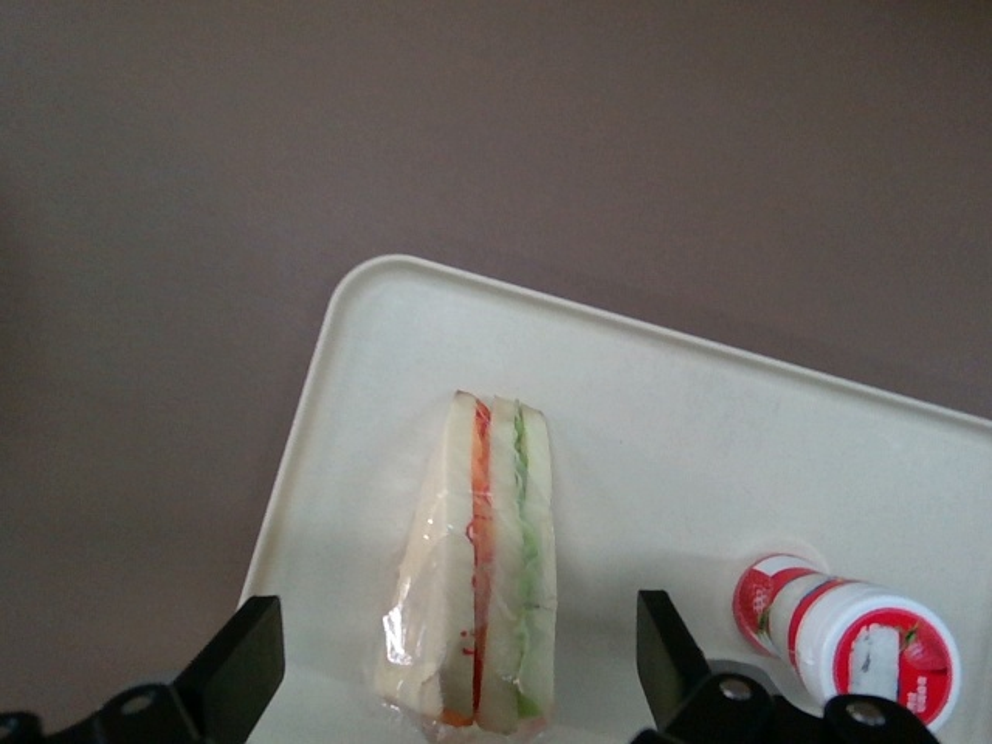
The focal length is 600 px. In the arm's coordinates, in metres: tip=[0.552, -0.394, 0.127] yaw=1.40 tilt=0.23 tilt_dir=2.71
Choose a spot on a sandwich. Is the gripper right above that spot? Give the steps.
Sandwich: at (467, 659)
Going straight down, the gripper lands at: (457, 537)
Offset right in the image ~ 0.004 m
Offset up in the image ~ -0.038 m
Image right, in the arm's axes = (cos(yaw), sin(yaw)) = (cos(1.40), sin(1.40)) = (0.170, 0.985)
Image up, in the arm's axes = (-sin(yaw), cos(yaw)) = (-0.985, 0.170)
Move = offset right * image right + offset up * image up = 0.004 * (0.170, 0.985) + (-0.038) * (-0.985, 0.170) = (0.038, -0.003) m
Target = tip + move = (0.552, -0.394) + (0.038, -0.003) = (0.590, -0.397) m
Distance to move = sqrt(0.038**2 + (-0.003)**2) = 0.038 m
Lined up (within 0.02 m)? 0.038 >= 0.02, so no
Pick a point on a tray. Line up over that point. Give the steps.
Tray: at (707, 456)
Going straight down, the gripper lands at: (457, 537)
Offset right in the image ~ 0.124 m
Offset up in the image ~ 0.021 m
Image right, in the arm's axes = (cos(yaw), sin(yaw)) = (cos(1.40), sin(1.40)) = (0.170, 0.985)
Image up, in the arm's axes = (-sin(yaw), cos(yaw)) = (-0.985, 0.170)
Move = offset right * image right + offset up * image up = 0.124 * (0.170, 0.985) + 0.021 * (-0.985, 0.170) = (0.000, 0.126) m
Target = tip + move = (0.552, -0.394) + (0.000, 0.126) = (0.552, -0.268) m
Distance to move = sqrt(0.000**2 + 0.126**2) = 0.126 m
Lined up already (within 0.02 m)? 0.126 >= 0.02, so no
